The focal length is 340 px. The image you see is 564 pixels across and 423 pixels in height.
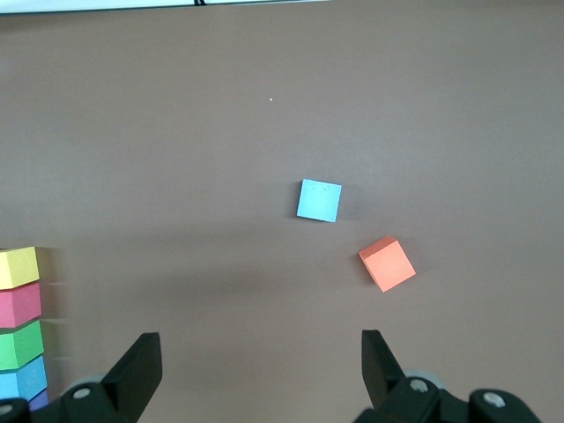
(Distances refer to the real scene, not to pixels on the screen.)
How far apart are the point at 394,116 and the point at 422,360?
43.4 centimetres

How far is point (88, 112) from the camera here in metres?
0.59

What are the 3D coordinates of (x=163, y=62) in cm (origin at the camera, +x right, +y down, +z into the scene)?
(-20.8, -25.9, 58.3)

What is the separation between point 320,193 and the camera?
536 mm

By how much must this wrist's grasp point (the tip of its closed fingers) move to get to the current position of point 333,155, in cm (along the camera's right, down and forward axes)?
(9.6, -15.8, 42.4)

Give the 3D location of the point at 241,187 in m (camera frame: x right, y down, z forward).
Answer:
(-0.075, -0.044, 0.593)

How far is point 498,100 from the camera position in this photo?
1.885 ft

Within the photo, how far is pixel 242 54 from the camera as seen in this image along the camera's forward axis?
0.58m

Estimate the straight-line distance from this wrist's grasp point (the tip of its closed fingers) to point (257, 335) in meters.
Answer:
0.47

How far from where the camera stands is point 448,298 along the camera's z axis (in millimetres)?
598

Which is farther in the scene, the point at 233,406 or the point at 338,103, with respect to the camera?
the point at 233,406

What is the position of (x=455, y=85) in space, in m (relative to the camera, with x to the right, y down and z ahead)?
(0.290, -0.216, 0.575)

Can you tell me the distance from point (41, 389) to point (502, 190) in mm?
886

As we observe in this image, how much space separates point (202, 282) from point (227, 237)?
3.66 inches

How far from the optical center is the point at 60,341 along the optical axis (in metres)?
0.62

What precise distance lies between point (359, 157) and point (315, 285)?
238 mm

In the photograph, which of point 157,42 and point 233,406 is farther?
point 233,406

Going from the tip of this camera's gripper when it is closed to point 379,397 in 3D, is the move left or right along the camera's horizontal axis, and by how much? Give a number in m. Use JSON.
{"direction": "right", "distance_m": 0.045}

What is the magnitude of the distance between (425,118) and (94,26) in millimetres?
590

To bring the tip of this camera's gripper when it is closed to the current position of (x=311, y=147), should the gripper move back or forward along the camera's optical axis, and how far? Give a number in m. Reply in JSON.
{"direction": "forward", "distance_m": 0.423}

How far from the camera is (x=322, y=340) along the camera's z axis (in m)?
0.61

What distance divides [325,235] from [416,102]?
0.902ft

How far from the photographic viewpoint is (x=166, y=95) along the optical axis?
58.6 centimetres

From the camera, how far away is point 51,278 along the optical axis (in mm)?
610
